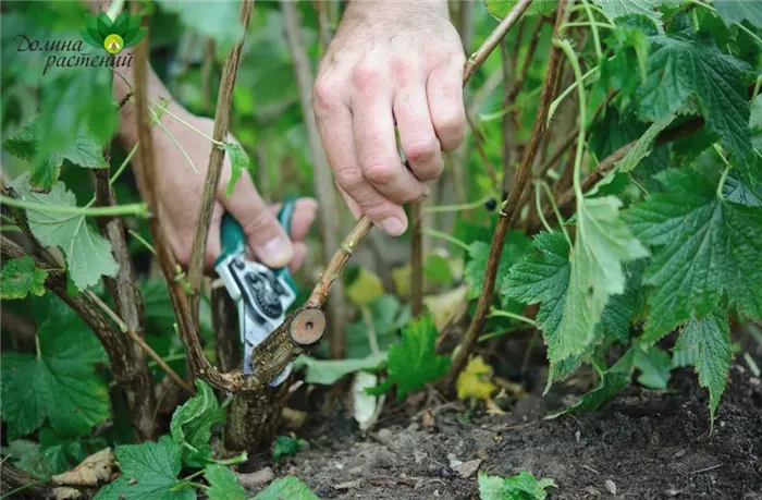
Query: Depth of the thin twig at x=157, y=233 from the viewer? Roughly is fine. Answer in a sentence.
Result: Its depth is about 63 centimeters.
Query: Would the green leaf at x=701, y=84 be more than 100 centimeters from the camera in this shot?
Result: nope
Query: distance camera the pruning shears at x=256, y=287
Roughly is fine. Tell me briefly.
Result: 77 centimeters.
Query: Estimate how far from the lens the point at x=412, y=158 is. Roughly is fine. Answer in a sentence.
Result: The point at x=412, y=158 sits about 70 centimeters away.
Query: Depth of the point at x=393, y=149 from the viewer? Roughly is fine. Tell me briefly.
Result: Roughly 70 centimeters.
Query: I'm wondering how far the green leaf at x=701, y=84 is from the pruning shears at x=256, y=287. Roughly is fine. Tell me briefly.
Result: Close to 33 centimeters.
